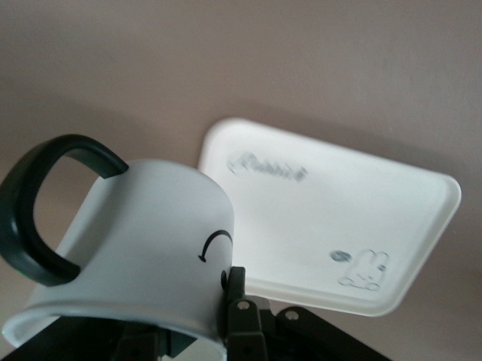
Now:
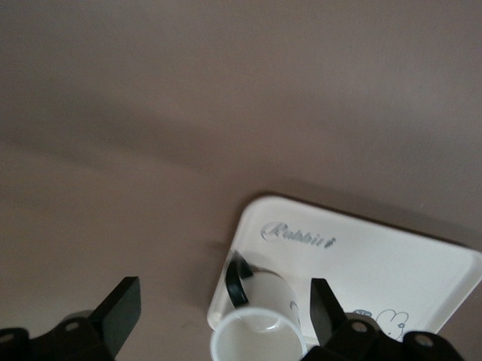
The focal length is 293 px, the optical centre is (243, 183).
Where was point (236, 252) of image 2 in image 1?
hidden
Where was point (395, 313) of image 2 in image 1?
[373, 254]
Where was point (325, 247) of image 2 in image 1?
[295, 178]
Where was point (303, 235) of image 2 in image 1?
[271, 164]
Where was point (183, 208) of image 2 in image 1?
[143, 140]
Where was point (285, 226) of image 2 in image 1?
[252, 155]
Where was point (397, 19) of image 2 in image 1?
out of view
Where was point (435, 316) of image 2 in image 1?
[416, 253]
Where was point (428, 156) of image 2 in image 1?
[393, 71]
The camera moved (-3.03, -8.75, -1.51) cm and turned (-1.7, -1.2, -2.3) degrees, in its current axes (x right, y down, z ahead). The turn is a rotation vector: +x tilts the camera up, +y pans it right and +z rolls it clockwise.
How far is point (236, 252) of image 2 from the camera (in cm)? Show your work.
In image 1: hidden, so can't triangulate
Depth ≈ 34.6 cm
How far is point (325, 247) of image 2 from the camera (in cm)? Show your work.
In image 1: (295, 178)
Lens distortion: small
Corrected for the turn = (295, 178) rotated by (1.7, 1.2, 2.3) degrees = (302, 171)
Parallax in y = 171 - 247 = -76 px
Pixels from centre = 171 - 183 = -12 px
Depth = (focal length · move down - pixels from centre · move ahead) / parallax = (293 · (-8.75) - (-12) · (-1.51)) / (-76) = (-2563.75 - 18.12) / (-76) = -2581.87 / (-76) = 34.0 cm
